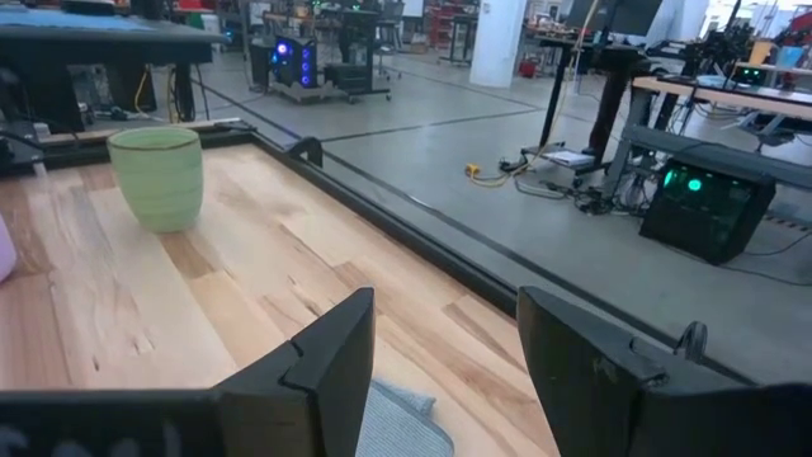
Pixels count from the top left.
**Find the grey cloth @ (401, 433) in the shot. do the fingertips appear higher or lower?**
higher

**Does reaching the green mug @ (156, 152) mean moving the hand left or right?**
left

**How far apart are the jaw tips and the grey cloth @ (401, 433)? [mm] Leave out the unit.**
188

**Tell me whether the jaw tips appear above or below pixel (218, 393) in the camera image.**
above

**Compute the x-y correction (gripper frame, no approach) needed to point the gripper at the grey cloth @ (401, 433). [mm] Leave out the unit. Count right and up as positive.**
[-15, -156]

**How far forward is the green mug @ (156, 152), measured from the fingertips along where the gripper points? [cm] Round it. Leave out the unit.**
32

